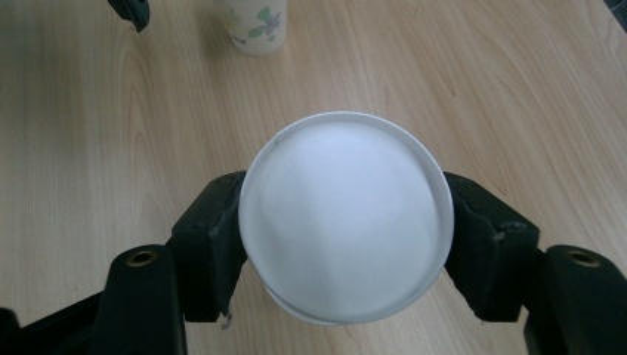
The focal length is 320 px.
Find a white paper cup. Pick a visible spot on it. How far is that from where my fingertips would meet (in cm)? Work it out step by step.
Where the fingertips would meet: pixel (338, 196), depth ≈ 11.2 cm
White paper cup: pixel (346, 203), depth ≈ 8.2 cm
Ahead = object depth − fingertip depth = 8.2 − 11.2 = -3.0 cm
Right of the fingertips ≈ 0.0 cm
Down from the fingertips ≈ 0.0 cm
Total distance = √(ahead² + right² + down²) = √((-3.0)² + 0.0² + 0.0²) = 3.0 cm
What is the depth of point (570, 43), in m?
0.310
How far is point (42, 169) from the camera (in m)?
0.273
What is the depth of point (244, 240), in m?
0.080
